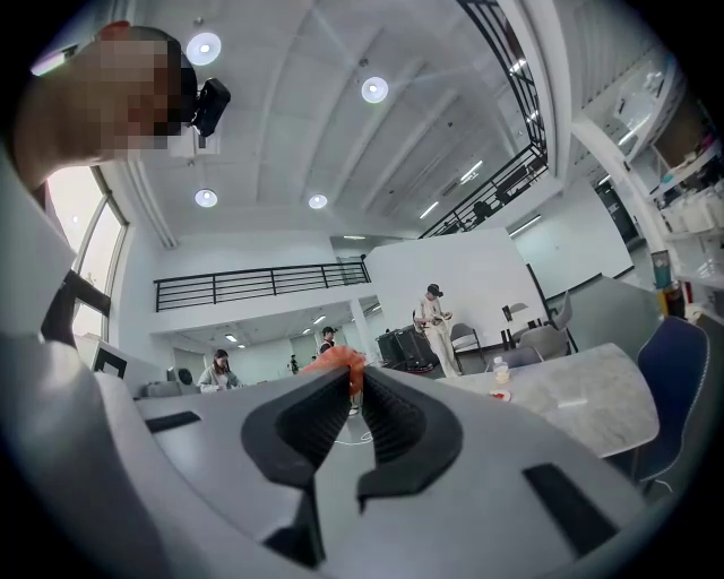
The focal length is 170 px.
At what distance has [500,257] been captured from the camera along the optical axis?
2.582m

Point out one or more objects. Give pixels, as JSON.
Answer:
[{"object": "shrimp", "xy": [338, 363]}]

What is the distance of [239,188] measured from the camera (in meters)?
4.079

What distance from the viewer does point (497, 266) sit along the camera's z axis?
8.674 feet

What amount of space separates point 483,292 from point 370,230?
16.832ft

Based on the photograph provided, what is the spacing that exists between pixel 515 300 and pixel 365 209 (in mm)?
6199

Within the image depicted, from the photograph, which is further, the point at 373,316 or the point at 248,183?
the point at 373,316

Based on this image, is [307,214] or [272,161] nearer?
[272,161]

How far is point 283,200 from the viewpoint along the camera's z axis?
519.7 centimetres

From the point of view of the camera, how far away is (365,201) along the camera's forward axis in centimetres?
654.0

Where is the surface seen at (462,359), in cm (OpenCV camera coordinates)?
(215.9, 153.1, 312.5)

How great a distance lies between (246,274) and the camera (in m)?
4.010

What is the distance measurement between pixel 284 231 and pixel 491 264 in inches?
220.42

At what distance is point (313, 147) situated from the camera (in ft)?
12.505

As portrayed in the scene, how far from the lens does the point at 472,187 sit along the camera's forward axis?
20.864 feet

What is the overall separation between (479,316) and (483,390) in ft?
9.314

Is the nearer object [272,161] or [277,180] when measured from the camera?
[272,161]

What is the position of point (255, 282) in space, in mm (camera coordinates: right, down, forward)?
(-2725, -112, 4065)
